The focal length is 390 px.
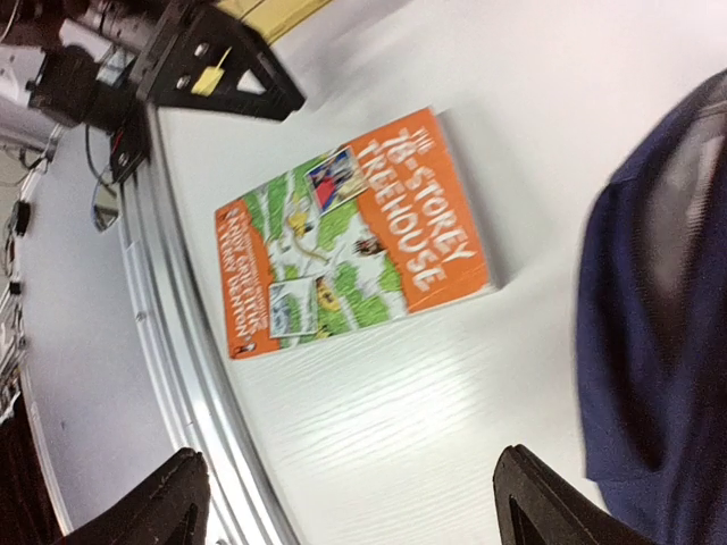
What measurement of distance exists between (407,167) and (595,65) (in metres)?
0.163

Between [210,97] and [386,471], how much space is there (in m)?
0.268

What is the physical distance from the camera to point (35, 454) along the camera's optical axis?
0.524m

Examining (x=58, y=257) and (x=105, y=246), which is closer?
(x=105, y=246)

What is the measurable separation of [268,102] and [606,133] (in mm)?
215

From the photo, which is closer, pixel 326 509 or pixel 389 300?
pixel 389 300

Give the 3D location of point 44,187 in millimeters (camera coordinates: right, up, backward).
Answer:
(-586, 161, -567)

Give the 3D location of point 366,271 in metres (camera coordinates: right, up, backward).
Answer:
(0.007, 0.001, -0.244)

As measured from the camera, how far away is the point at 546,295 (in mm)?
221

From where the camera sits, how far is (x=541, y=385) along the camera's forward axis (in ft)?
0.710

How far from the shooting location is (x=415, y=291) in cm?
22.5

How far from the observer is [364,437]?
0.864 feet

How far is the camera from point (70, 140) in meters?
0.534

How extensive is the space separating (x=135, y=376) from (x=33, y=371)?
0.378 m

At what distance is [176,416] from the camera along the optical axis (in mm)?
331

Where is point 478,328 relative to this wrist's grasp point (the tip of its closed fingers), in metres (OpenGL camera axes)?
(0.076, 0.016, -0.144)

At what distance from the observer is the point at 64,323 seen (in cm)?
46.3

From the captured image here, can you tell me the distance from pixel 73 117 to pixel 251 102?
1.020 ft

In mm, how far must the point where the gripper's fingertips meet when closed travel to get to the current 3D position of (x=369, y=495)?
197

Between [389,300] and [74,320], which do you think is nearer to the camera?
[389,300]

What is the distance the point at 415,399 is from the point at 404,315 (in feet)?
0.216

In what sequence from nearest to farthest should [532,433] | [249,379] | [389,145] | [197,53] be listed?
1. [197,53]
2. [532,433]
3. [389,145]
4. [249,379]

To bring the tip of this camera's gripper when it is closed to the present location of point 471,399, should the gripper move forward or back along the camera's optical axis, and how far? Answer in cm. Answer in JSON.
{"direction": "forward", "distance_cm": 14.1}

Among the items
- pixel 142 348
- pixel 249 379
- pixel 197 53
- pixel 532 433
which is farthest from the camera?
pixel 142 348

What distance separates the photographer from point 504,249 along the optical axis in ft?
0.775

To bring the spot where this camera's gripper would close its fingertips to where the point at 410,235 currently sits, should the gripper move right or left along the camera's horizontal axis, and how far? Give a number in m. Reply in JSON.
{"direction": "right", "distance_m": 0.031}

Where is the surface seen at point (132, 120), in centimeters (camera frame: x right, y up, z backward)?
(-28.3, 19.4, -41.7)
